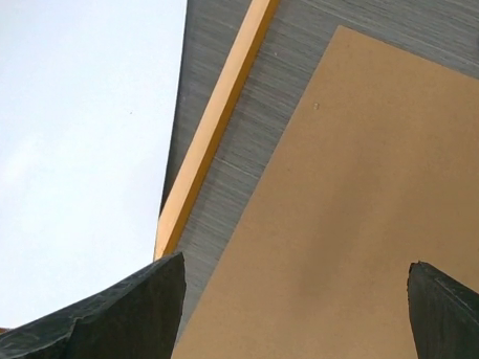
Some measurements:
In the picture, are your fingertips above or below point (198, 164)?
Below.
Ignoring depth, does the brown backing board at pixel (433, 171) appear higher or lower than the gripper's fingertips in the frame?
Higher.
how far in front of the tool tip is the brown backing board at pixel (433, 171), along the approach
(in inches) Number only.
7.0
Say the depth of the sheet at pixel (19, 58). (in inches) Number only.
16.7
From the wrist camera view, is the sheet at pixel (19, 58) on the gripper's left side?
Yes.
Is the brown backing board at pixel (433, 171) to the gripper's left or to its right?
right
